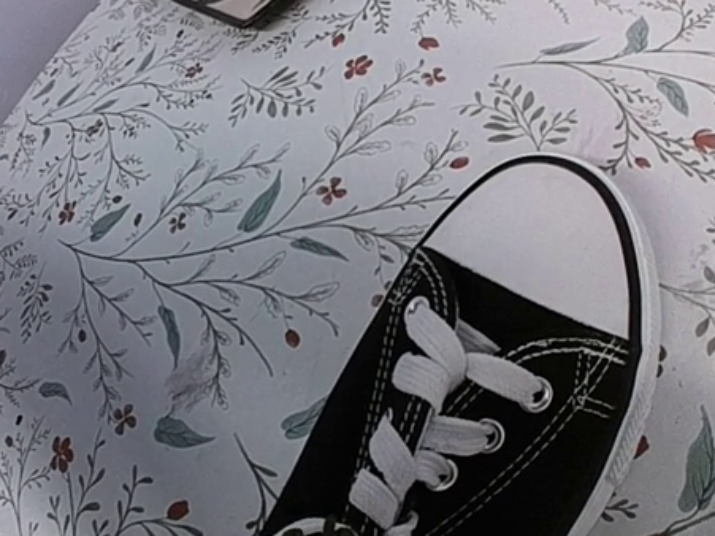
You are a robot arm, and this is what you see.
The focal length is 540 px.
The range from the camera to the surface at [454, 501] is 0.14 m.
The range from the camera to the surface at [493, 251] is 0.15 m.
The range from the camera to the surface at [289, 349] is 0.21 m.
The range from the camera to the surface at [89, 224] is 0.30 m.
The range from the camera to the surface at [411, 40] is 0.27 m.
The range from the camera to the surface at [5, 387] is 0.27 m.
